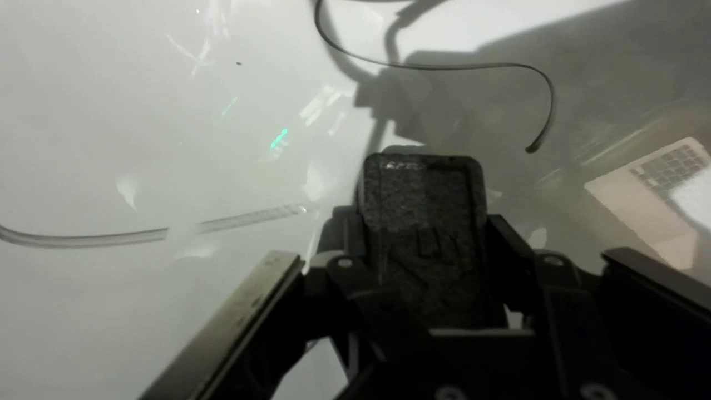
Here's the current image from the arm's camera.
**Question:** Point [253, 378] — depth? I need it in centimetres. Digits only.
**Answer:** 8.5

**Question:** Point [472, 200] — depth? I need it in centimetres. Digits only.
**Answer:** 16.0

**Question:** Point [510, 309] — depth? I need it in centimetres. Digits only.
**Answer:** 14.2

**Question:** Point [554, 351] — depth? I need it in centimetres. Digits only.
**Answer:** 8.1

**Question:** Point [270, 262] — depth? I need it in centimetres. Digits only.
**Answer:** 11.9

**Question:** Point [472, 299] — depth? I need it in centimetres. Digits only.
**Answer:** 13.9

